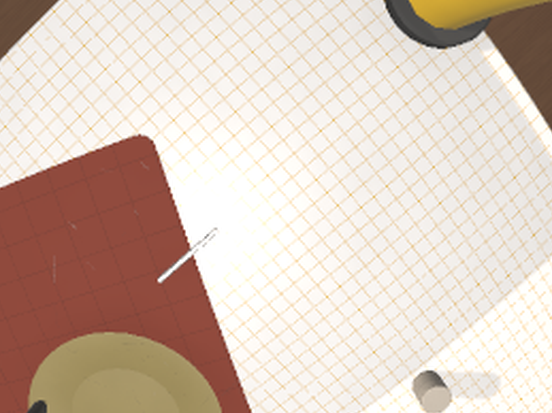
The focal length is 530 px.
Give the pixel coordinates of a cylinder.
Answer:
(431, 392)

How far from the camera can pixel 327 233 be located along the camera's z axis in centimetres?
42.2

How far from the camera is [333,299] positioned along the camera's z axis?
1.413ft

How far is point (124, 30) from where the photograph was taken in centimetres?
38.8

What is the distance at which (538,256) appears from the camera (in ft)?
1.424

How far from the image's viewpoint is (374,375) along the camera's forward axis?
0.444 meters
